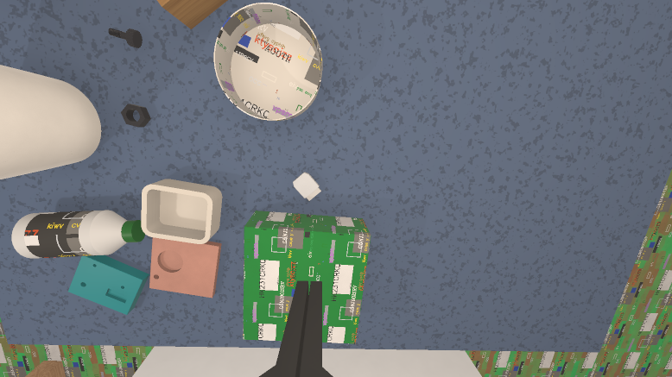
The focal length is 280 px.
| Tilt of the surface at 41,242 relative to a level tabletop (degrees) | 1 degree |
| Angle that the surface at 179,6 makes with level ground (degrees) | 90 degrees |
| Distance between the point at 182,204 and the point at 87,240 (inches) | 4 in |
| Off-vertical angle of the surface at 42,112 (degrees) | 3 degrees |
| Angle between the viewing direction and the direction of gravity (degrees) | 13 degrees |
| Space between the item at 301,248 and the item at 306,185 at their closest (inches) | 1 in |
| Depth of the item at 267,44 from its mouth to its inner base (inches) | 2 in |
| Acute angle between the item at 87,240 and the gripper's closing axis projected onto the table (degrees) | 2 degrees |
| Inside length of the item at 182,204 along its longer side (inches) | 3 in |
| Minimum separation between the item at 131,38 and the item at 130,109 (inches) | 3 in |
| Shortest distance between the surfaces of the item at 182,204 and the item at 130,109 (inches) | 3 in |
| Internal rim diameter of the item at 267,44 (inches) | 5 in |
